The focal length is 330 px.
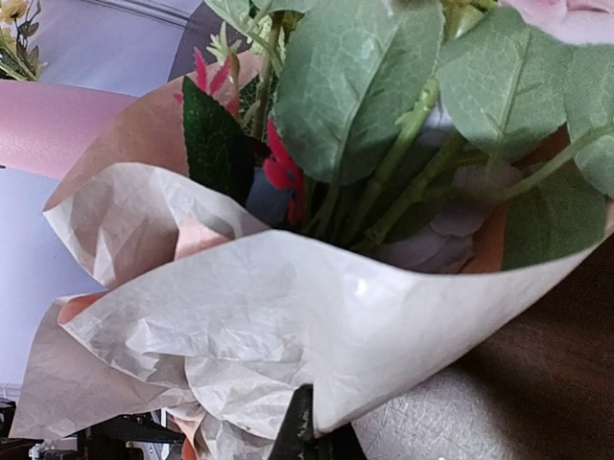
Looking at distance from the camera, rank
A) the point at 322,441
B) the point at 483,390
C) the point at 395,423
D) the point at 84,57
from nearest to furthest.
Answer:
1. the point at 322,441
2. the point at 483,390
3. the point at 395,423
4. the point at 84,57

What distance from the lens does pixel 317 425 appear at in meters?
0.07

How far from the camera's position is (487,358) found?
90 millimetres

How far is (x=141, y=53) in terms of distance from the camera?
57.3 cm

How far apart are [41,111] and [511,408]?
16.27 inches

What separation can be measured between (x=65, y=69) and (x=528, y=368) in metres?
0.80

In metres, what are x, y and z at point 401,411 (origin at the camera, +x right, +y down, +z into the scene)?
(0.036, 0.073, 0.111)

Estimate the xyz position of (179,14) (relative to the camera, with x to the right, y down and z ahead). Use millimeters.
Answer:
(-291, -473, 574)

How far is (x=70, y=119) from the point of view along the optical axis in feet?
0.84

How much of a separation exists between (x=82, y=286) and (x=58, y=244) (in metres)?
0.11

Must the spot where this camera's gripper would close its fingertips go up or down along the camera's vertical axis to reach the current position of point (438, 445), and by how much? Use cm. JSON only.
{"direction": "down", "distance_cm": 2.6}

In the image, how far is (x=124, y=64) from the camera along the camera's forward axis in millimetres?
559

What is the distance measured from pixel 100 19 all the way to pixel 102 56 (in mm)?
88

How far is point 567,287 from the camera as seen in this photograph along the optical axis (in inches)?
2.89

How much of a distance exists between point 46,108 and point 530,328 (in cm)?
40.3

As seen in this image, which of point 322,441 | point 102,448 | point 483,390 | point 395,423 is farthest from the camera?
point 102,448

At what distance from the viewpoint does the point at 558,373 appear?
0.07 meters

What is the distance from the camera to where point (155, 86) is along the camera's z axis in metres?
0.61

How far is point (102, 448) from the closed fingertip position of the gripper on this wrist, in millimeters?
221

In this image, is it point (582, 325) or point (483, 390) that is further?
point (483, 390)

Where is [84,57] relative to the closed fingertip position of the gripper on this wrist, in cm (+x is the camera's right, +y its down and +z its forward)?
(-47.7, -41.2, 41.1)

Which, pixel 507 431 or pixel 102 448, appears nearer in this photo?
pixel 507 431

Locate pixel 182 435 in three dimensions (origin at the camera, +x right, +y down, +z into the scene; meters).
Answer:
(-0.101, 0.163, 0.206)

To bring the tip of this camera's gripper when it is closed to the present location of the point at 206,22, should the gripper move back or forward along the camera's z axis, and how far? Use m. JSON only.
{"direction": "forward", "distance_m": 0.330}

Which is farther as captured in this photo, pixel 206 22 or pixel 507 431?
pixel 206 22

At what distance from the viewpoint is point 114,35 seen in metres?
0.53
